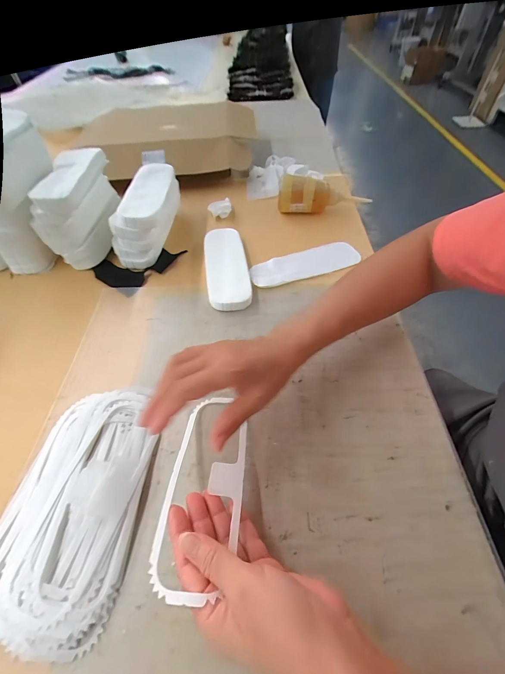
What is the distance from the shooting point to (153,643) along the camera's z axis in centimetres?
23.2

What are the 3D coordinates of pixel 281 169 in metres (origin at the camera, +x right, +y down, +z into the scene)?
(0.066, -0.384, 0.668)

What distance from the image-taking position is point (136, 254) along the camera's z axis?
0.485 metres

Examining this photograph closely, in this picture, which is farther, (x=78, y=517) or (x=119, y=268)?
(x=119, y=268)

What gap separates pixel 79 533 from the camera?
0.859 feet

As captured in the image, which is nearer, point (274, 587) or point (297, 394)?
point (274, 587)

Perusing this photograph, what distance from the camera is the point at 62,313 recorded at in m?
0.453

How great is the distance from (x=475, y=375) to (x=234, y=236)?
1.306 m

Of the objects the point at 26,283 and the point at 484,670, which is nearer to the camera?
the point at 484,670

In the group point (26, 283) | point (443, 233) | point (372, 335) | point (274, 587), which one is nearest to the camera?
point (274, 587)

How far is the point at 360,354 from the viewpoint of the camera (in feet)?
1.265

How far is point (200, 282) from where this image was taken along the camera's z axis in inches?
18.27

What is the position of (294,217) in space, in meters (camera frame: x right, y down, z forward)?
(0.085, -0.242, 0.588)

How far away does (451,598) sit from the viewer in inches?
9.29

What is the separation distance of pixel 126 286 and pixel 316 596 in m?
0.458

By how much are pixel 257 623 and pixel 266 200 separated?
634mm

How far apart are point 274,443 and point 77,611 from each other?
21.4 cm

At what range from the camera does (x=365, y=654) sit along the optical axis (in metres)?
0.169

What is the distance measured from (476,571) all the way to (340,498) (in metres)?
0.116

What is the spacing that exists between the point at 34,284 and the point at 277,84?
39.01 inches

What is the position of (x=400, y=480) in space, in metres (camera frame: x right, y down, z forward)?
(0.149, 0.143, 0.291)

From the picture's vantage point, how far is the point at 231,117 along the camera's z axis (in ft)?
2.480

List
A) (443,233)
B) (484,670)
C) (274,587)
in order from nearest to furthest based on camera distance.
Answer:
(274,587) < (484,670) < (443,233)
